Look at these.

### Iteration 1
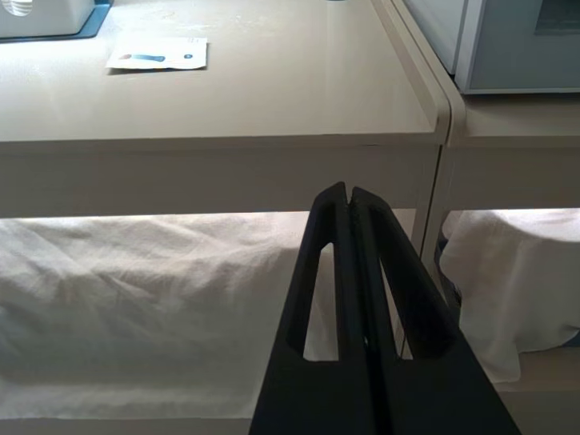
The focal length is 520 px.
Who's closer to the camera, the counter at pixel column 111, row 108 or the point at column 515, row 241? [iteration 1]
counter at pixel column 111, row 108

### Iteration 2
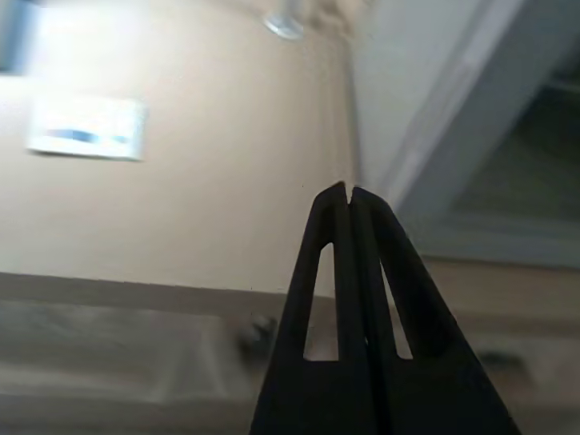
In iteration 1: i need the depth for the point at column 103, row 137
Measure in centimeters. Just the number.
53
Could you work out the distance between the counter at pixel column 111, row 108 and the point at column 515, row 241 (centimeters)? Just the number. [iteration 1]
62
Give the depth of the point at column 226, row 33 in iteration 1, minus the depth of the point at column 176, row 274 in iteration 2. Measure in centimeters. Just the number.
18
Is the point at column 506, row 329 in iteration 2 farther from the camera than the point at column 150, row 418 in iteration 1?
No.
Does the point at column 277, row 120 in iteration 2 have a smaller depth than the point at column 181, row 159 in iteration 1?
No.
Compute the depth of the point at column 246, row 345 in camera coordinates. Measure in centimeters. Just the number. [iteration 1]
84
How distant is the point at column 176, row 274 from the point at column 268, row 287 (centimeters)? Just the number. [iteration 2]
11
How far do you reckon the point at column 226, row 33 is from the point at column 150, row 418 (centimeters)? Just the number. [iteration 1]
62
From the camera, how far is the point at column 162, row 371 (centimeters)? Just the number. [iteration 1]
86
